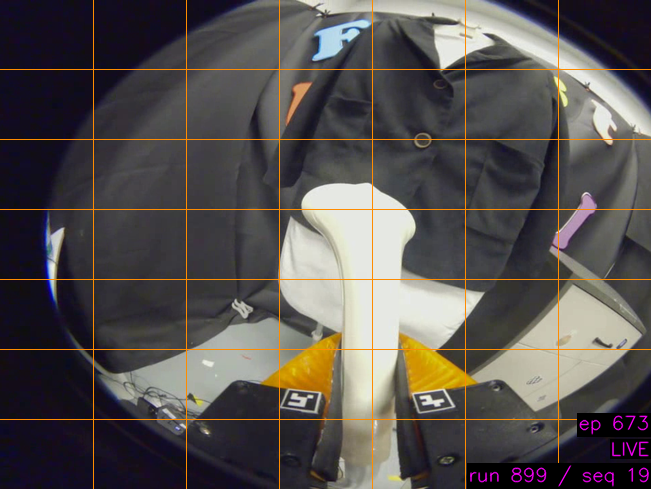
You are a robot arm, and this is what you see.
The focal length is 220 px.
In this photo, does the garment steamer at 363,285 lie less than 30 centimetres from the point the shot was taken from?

yes

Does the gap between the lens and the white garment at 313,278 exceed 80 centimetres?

no

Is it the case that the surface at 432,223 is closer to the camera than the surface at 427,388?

no

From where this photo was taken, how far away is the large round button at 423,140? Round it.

about 24 centimetres

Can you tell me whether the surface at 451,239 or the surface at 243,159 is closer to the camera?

the surface at 451,239

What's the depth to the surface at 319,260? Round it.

about 33 centimetres

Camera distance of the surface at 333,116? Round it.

about 28 centimetres

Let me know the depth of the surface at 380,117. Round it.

about 25 centimetres

